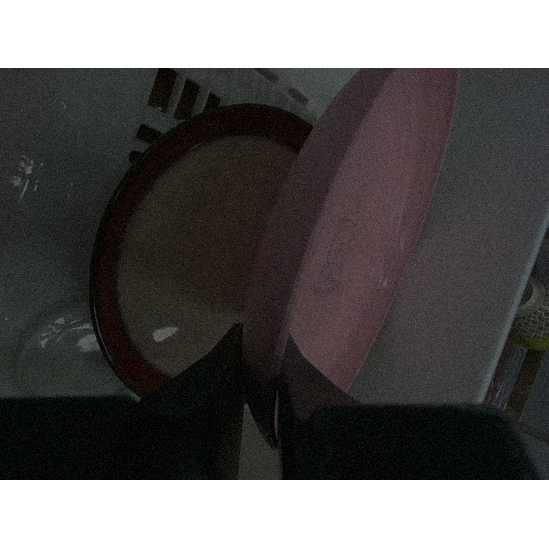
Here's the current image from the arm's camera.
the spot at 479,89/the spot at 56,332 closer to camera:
spot at 56,332
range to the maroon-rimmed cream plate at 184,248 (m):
0.19
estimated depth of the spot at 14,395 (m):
0.18
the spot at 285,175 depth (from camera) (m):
0.22
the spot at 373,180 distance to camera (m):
0.18
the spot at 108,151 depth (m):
0.18
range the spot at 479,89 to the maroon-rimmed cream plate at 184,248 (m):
0.23
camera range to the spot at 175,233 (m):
0.19
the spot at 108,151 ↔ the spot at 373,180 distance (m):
0.14
